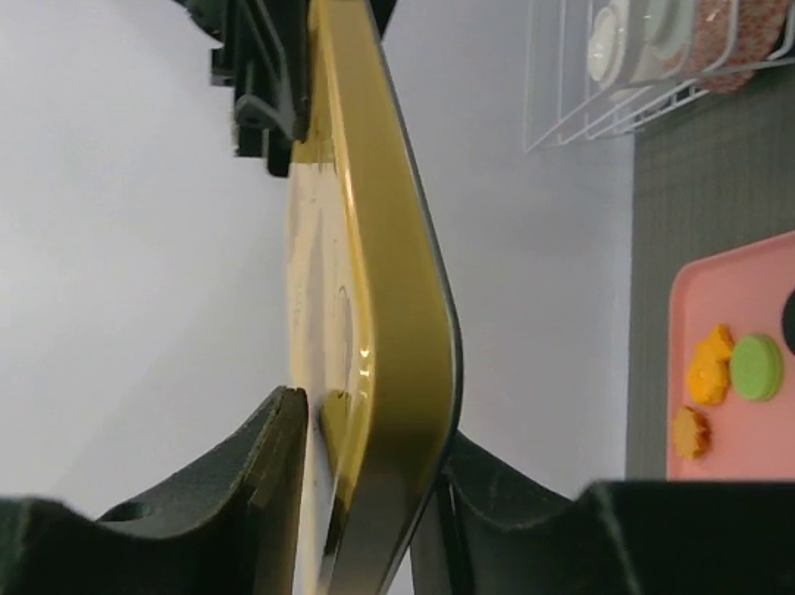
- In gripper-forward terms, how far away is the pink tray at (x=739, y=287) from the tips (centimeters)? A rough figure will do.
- 20 cm ahead.
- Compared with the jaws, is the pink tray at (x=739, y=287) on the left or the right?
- Right, as far as I can tell.
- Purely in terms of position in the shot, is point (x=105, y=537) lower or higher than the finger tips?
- In the shot, point (x=105, y=537) appears lower than the finger tips.
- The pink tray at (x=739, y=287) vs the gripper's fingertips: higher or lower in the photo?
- The pink tray at (x=739, y=287) is higher in the photo.
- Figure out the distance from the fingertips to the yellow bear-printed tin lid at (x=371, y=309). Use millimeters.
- Distance is 67 mm.
